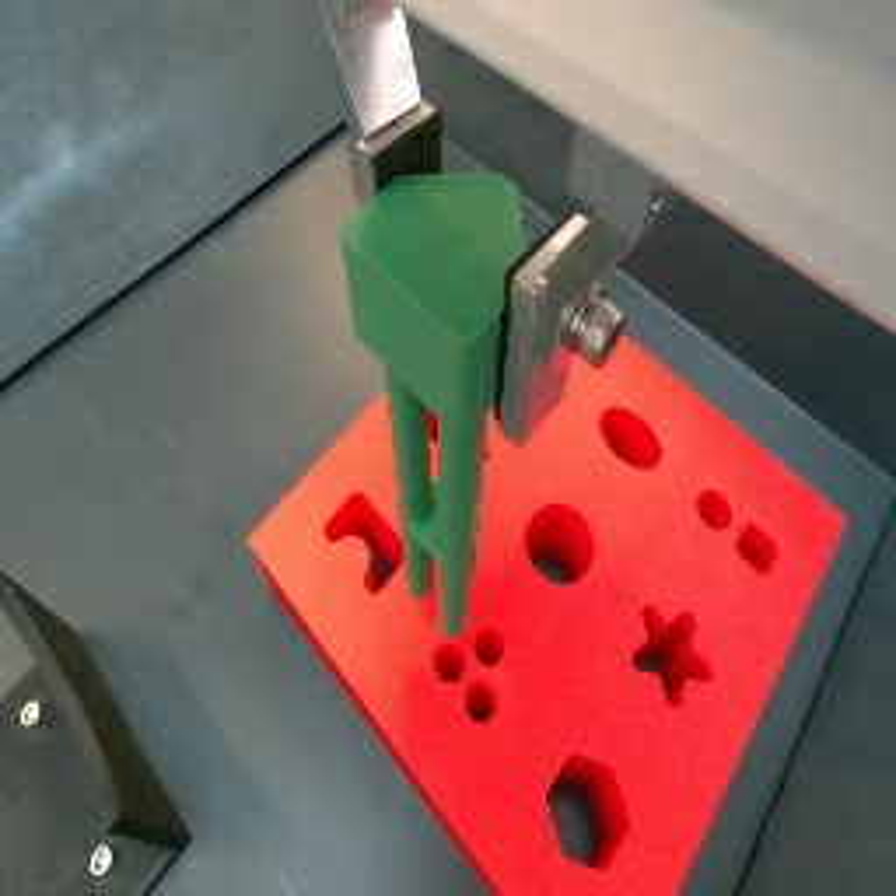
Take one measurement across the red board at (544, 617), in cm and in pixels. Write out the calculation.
Real size ≈ 22.9 cm
Edges: (411, 776), (715, 414)
Apparent size = √((715 − 411)² + (776 − 414)²) = 473 px
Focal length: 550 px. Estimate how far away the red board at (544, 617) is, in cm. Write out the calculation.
Distance from the camera = focal length × real size / apparent size = 550 × 22.9 / 473 = 26.6 cm
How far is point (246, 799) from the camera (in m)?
0.285
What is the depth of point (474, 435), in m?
0.152
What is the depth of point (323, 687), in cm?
30.8
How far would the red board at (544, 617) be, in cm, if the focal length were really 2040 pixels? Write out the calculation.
Distance from the camera = focal length × real size / apparent size = 2040 × 22.9 / 473 = 98.8 cm
